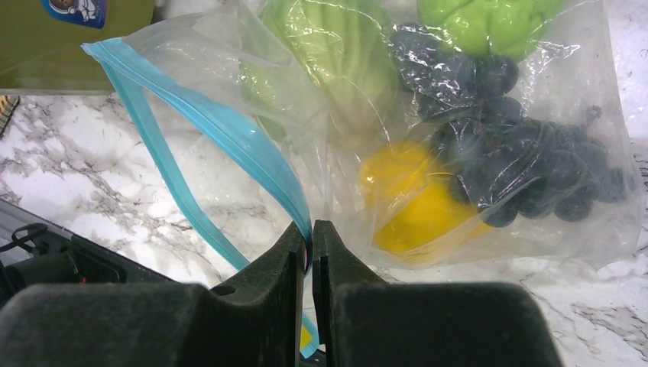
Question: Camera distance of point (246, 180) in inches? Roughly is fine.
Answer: 12 in

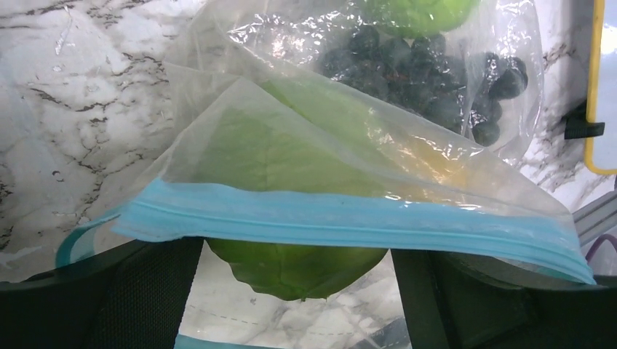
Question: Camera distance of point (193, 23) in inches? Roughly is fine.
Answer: 6 in

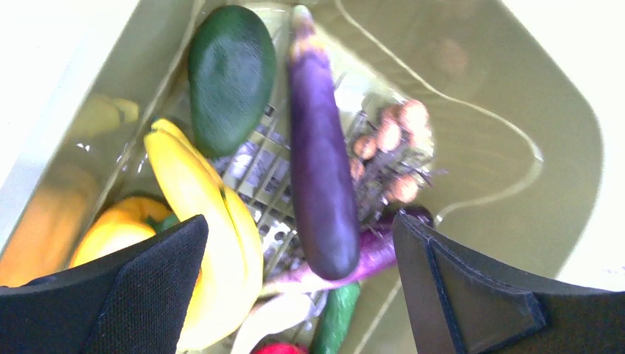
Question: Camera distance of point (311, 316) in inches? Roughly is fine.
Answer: 13 in

